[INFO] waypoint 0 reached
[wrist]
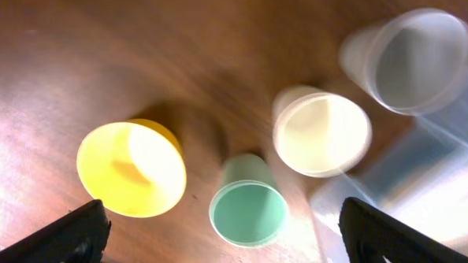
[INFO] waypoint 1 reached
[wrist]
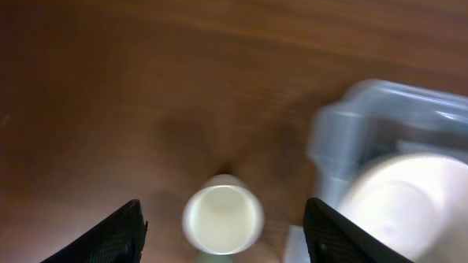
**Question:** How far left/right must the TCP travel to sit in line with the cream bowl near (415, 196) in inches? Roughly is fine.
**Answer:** Around 9 in to the right.

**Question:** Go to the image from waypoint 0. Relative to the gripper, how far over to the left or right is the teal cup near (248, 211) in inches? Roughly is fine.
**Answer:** Looks like 1 in to the right.

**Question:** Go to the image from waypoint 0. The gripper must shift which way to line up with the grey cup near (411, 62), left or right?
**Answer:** Confirmed: right.

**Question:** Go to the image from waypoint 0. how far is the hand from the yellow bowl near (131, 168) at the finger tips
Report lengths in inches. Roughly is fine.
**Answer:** It measures 11 in.

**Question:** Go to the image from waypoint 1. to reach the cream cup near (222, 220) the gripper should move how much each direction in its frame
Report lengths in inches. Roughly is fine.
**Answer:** The cream cup near (222, 220) is 0 in to the left, 6 in down and 5 in forward.

